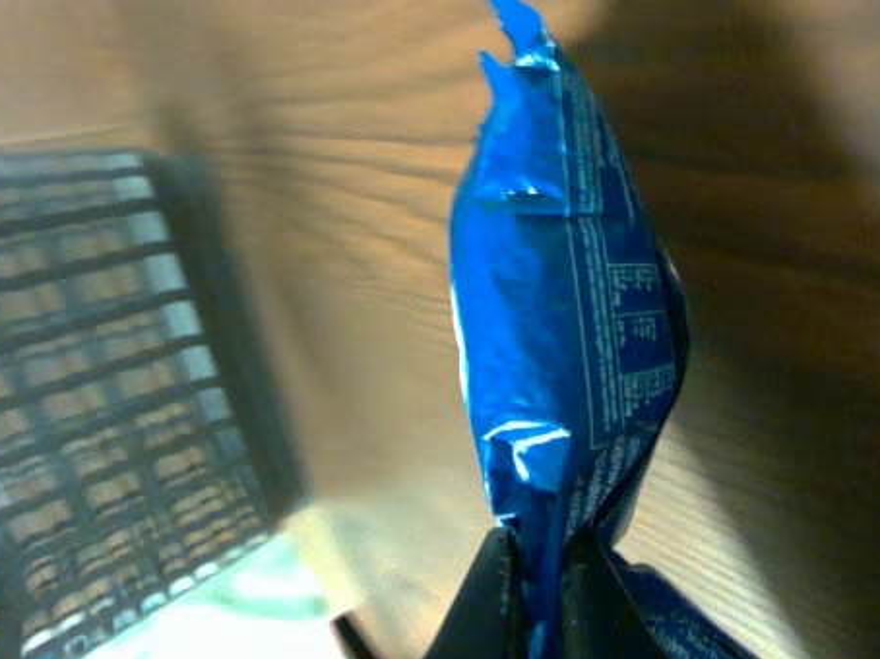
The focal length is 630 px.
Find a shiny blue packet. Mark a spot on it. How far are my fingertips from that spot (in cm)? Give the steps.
Where the fingertips would meet: at (524, 577), depth ≈ 9.5 cm
Shiny blue packet: at (566, 291), depth ≈ 7.8 cm
Ahead = object depth - fingertip depth = 7.8 - 9.5 = -1.7 cm
Right of the fingertips ≈ 0.5 cm
Down from the fingertips ≈ -4.2 cm
Straight-line distance = sqrt(ahead^2 + right^2 + down^2) = sqrt((-1.7)^2 + 0.5^2 + (-4.2)^2) = 4.6 cm
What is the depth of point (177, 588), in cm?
50.5
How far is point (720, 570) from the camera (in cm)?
13.6
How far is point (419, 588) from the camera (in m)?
0.359
